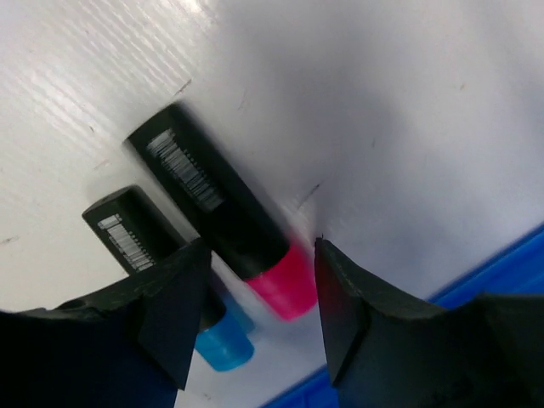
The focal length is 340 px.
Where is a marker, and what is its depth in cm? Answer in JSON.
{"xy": [171, 144], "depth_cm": 11.8}
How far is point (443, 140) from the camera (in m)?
0.13
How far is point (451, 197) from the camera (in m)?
0.14
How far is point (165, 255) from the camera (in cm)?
13.8
